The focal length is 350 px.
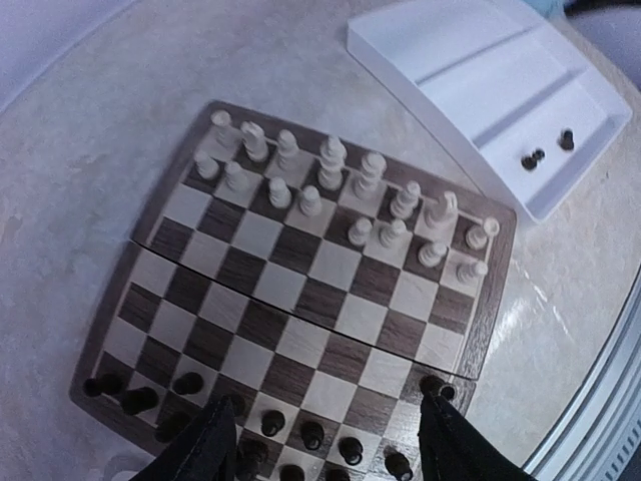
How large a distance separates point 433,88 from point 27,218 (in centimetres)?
44.6

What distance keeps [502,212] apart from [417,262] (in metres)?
0.09

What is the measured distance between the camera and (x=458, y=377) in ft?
0.75

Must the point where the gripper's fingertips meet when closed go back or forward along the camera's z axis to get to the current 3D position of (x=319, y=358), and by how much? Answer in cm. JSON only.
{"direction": "forward", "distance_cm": 13.8}

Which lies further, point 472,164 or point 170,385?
point 472,164

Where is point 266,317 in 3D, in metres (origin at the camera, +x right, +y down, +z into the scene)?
(-0.038, 0.053, 0.240)

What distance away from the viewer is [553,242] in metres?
0.29

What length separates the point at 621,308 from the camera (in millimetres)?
269

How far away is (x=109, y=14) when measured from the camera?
0.37 meters

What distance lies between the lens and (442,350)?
0.23 meters

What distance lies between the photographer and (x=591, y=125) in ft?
1.07

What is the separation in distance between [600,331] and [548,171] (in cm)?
16.9

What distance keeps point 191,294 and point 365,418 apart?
0.15m

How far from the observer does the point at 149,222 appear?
25.7 cm

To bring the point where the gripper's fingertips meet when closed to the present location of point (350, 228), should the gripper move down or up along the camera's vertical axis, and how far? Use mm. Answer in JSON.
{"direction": "up", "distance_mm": 60}

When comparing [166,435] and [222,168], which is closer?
[166,435]

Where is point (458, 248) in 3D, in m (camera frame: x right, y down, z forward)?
(0.104, 0.005, 0.257)

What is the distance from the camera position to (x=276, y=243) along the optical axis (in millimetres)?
254

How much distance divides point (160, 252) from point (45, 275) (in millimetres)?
146

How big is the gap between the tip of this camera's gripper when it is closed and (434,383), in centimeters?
16.2

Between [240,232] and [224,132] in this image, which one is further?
[224,132]

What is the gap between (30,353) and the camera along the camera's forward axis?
24.5 cm

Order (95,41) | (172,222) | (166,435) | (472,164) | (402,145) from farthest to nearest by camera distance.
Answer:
(95,41), (402,145), (472,164), (172,222), (166,435)

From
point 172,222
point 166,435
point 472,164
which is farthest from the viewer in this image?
point 472,164

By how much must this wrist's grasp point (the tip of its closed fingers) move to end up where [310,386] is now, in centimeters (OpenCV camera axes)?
(-0.9, 4.8, 13.3)

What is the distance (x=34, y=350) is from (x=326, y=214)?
30.2cm

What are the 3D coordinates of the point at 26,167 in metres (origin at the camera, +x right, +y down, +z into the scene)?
(-0.337, -0.083, 0.299)
